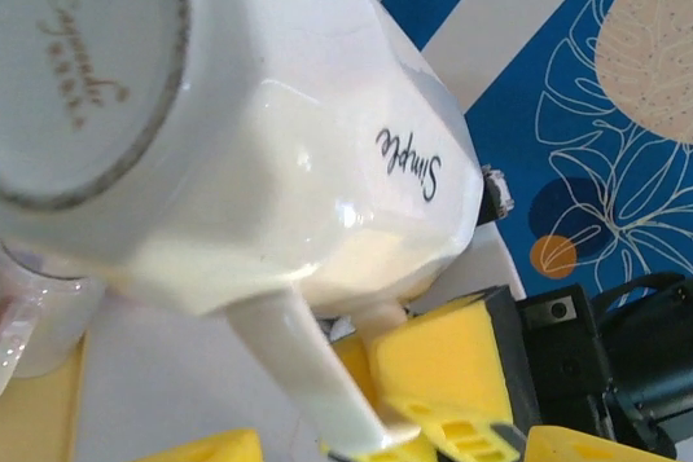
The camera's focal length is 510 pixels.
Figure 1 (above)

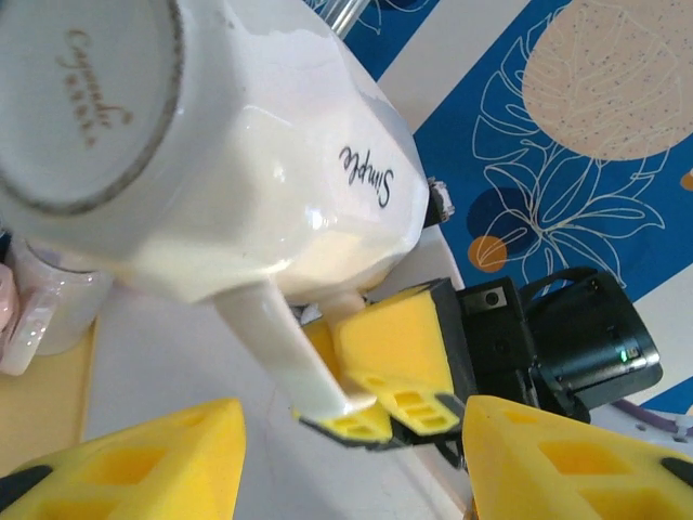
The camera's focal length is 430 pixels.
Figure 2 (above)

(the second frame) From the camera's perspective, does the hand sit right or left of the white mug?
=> Right.
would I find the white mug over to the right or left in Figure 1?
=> Left.
